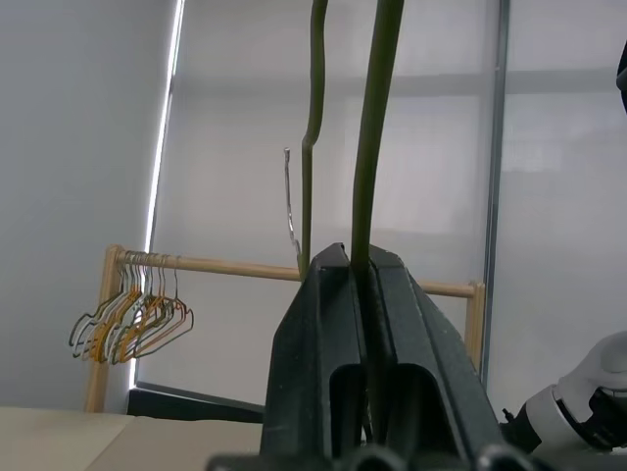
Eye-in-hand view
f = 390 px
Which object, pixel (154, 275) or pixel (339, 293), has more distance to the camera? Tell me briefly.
Depth comparison of pixel (154, 275) and pixel (339, 293): the farther is pixel (154, 275).

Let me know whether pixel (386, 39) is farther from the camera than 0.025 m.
Yes.

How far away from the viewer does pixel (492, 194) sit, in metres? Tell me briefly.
Pixel (492, 194) has a depth from the camera of 1.371 m.

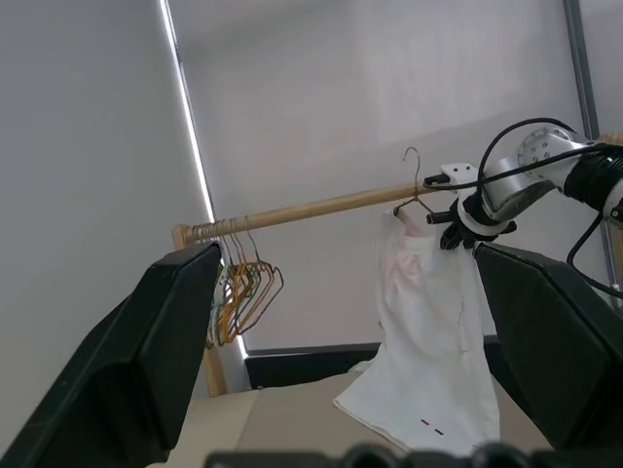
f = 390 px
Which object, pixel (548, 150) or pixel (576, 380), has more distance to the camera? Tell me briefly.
Depth comparison of pixel (548, 150) and pixel (576, 380): the farther is pixel (548, 150).

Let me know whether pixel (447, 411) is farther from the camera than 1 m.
No.

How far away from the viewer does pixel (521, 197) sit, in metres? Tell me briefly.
Pixel (521, 197) has a depth from the camera of 0.432 m.

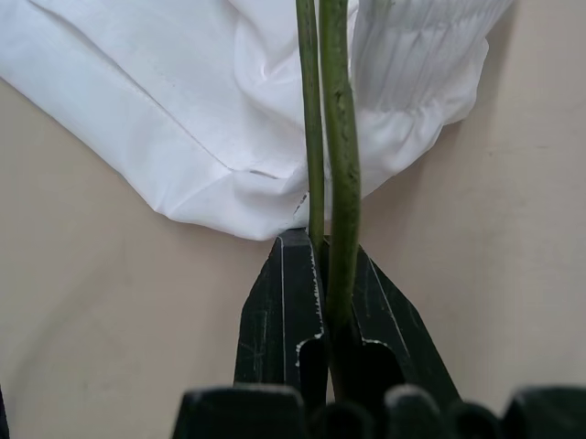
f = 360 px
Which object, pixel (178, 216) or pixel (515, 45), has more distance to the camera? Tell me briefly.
Depth comparison of pixel (178, 216) and pixel (515, 45): the farther is pixel (515, 45).

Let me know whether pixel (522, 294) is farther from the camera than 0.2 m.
No.

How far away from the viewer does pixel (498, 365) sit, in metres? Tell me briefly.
Pixel (498, 365) has a depth from the camera of 0.126 m.

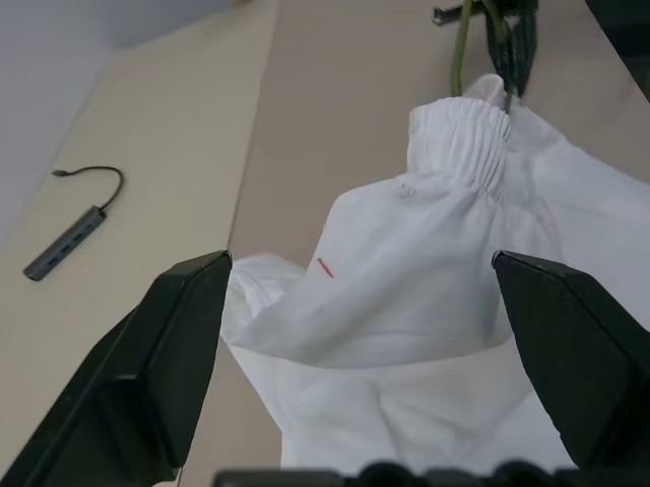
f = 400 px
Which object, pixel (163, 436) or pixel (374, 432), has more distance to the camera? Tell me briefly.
Depth comparison of pixel (163, 436) and pixel (374, 432): the farther is pixel (374, 432).

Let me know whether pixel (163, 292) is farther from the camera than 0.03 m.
Yes.

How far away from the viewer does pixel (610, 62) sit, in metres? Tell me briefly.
Pixel (610, 62) has a depth from the camera of 0.348 m.

